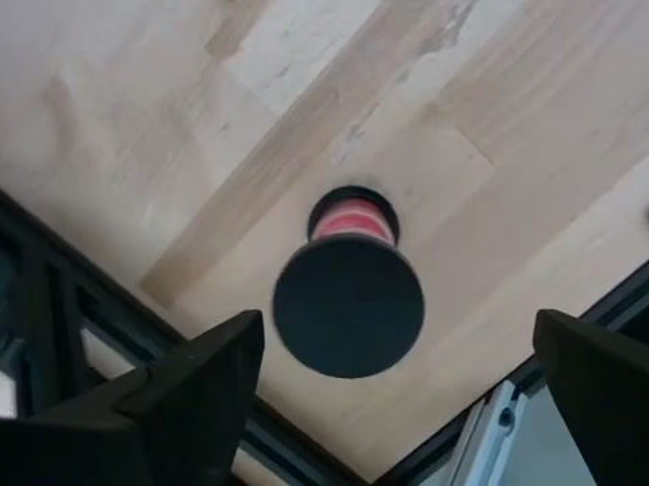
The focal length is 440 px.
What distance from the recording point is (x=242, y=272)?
0.776 feet

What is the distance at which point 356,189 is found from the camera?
217mm

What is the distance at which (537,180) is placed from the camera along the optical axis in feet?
0.680

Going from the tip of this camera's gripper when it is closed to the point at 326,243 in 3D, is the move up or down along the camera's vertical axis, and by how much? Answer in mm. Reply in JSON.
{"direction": "up", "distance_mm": 20}

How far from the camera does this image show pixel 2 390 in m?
0.266

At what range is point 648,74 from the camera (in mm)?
189

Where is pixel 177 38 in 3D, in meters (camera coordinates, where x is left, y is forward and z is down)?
(0.067, 0.208, -0.095)

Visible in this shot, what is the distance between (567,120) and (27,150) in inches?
10.45

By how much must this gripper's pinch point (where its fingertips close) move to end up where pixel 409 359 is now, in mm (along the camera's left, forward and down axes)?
(-29, 132, 45)

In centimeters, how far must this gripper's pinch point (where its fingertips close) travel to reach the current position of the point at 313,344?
3.5

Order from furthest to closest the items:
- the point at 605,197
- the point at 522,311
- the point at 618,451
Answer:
the point at 522,311, the point at 605,197, the point at 618,451

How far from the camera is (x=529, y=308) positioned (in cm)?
22.5

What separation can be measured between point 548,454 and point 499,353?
0.075 metres

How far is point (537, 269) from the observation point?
21.9 cm

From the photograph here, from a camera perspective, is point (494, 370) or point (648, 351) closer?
point (648, 351)

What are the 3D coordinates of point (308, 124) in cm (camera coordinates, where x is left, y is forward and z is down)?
(0.7, 21.2, -5.7)

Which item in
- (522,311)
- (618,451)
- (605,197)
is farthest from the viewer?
(522,311)

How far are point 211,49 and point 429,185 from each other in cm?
12.1

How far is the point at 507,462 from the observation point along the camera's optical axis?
0.251 metres

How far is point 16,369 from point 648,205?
0.293 meters

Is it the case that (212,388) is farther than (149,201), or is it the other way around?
(149,201)

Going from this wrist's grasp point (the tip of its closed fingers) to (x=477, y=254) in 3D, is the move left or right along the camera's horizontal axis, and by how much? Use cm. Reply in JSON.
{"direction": "right", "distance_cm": 6.1}

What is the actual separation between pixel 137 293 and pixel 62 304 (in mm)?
41

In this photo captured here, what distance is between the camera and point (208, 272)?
238 mm

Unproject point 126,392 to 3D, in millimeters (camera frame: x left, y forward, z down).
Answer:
(29, 67, 22)

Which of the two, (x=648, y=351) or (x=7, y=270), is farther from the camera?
(x=7, y=270)
